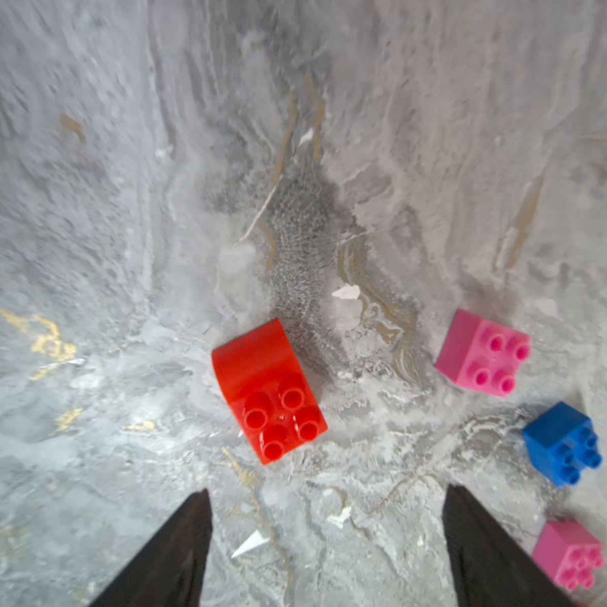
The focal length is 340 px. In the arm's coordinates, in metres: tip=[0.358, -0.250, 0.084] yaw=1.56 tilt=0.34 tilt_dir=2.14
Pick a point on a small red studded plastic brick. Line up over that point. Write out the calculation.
Small red studded plastic brick: pixel (261, 376)
Where the gripper would land: (297, 414)
Error right in the picture ≈ -0.012 m
Error up in the picture ≈ 0.016 m
Picture right, in the arm's axes = (cos(yaw), sin(yaw)) = (cos(1.56), sin(1.56)) = (0.011, 1.000)
Picture up, in the arm's axes = (-sin(yaw), cos(yaw)) = (-1.000, 0.011)
Move = error right × picture right + error up × picture up = -0.012 × (0.011, 1.000) + 0.016 × (-1.000, 0.011) = (-0.016, -0.012) m
Target = tip + move = (0.358, -0.250) + (-0.016, -0.012) = (0.342, -0.262) m
Distance to move = √((-0.016)² + (-0.012)²) = 0.02000 m
Lined up to begin with (within 0.02 m)? 0.02000 ≥ 0.02, so no
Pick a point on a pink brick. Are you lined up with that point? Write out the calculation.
Pink brick: pixel (483, 352)
Where the gripper would land: (297, 414)
Error right in the picture ≈ 0.088 m
Error up in the picture ≈ 0.014 m
Picture right, in the arm's axes = (cos(yaw), sin(yaw)) = (cos(1.56), sin(1.56)) = (0.011, 1.000)
Picture up, in the arm's axes = (-sin(yaw), cos(yaw)) = (-1.000, 0.011)
Move = error right × picture right + error up × picture up = 0.088 × (0.011, 1.000) + 0.014 × (-1.000, 0.011) = (-0.013, 0.088) m
Target = tip + move = (0.358, -0.250) + (-0.013, 0.088) = (0.345, -0.162) m
Distance to move = √((-0.013)² + 0.088²) = 0.089 m
Lined up (within 0.02 m)? 0.089 ≥ 0.02, so no
